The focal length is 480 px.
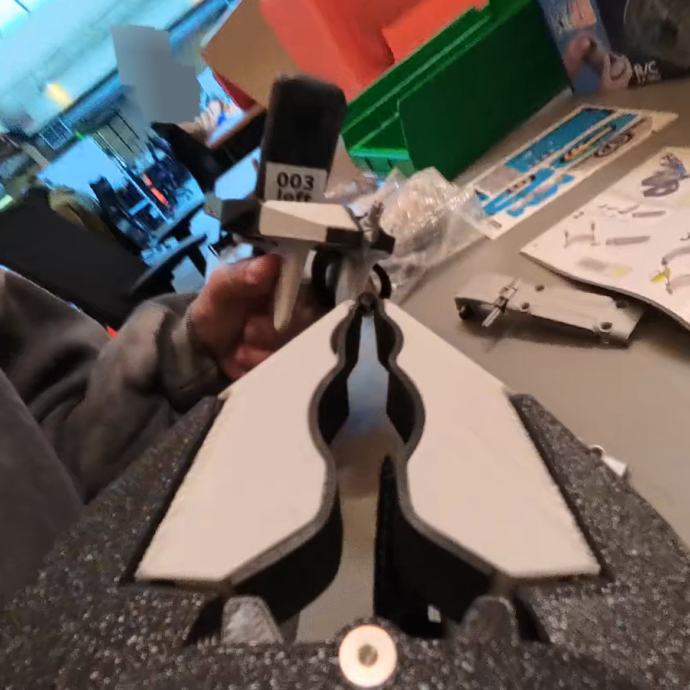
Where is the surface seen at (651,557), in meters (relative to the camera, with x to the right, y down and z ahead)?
(0.042, 0.029, 0.062)

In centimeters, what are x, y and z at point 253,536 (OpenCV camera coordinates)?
(-1.3, 2.8, 6.9)

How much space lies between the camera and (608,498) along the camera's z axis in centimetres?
7.1

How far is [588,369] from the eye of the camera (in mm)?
237

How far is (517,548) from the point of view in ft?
0.21

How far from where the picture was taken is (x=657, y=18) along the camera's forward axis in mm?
369

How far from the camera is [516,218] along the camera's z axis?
388 mm

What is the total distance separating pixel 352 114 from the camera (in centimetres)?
65.8

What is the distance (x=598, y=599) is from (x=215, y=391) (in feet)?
0.92

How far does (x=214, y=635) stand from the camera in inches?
2.36

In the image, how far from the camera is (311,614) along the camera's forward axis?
0.23 meters

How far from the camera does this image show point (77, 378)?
0.40 meters

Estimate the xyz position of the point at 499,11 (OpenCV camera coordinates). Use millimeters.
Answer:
(217, -457, 652)
